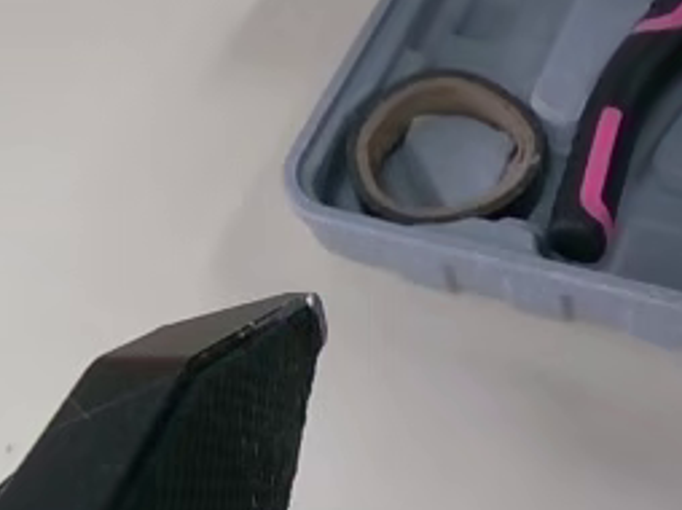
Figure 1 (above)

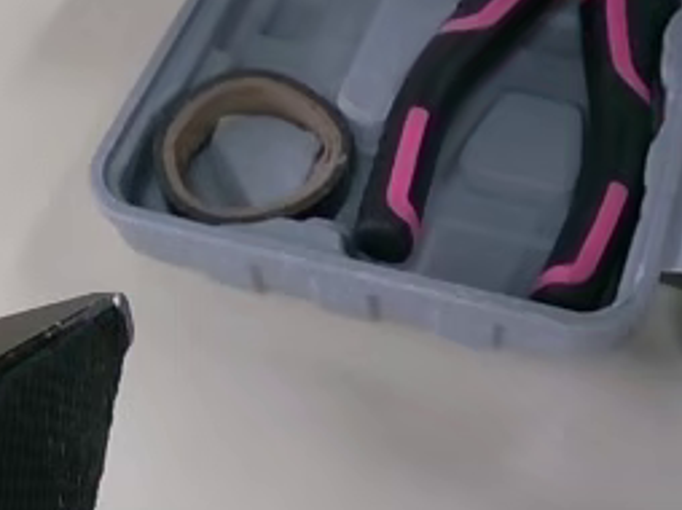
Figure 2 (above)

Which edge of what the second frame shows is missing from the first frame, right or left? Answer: right
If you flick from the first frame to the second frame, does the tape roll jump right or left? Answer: left
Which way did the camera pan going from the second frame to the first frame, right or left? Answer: left
